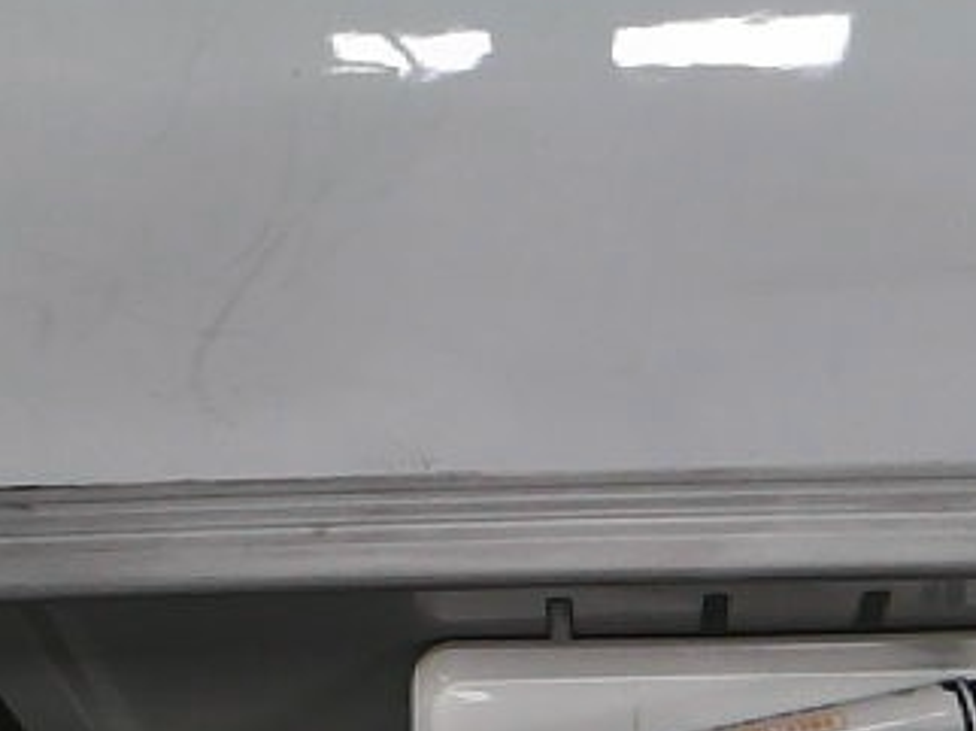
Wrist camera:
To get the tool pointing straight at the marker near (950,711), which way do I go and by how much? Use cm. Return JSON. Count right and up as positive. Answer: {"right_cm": 12.0, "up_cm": -19.4}
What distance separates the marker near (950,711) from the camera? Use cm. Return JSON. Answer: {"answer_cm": 38.4}
